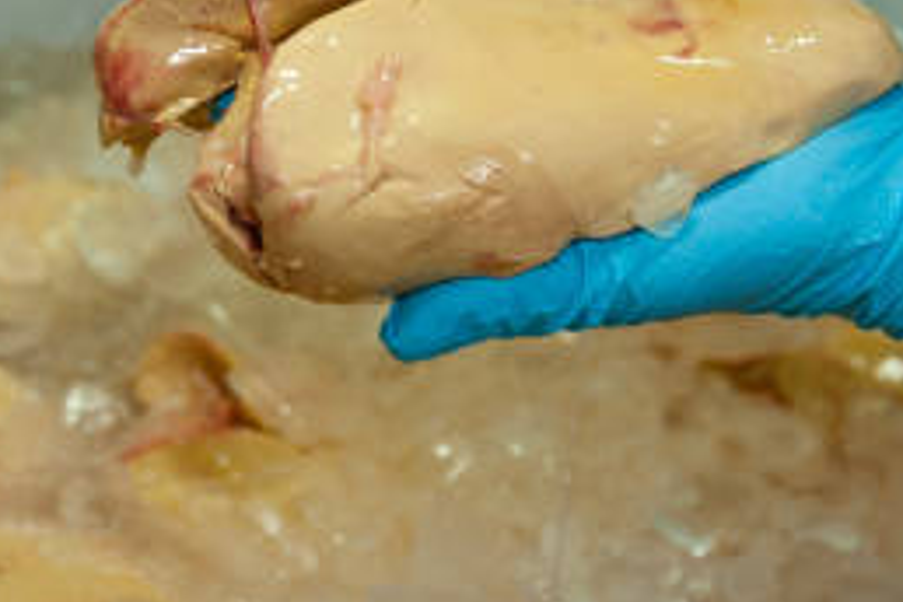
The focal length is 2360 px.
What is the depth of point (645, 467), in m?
0.669
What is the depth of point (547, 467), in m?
0.664
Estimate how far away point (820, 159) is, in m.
0.536
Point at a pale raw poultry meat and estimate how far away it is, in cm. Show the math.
Location: (474, 85)
Edges: (103, 120), (894, 50)
Apparent span = sqrt((894 - 103)^2 + (120 - 50)^2) = 794 px
Physical span ≈ 17.5 cm
Distance = focal length * physical span / apparent span = 2360 * 17.5 / 794 = 52.0 cm
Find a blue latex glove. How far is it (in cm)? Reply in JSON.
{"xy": [768, 222], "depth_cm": 53.1}
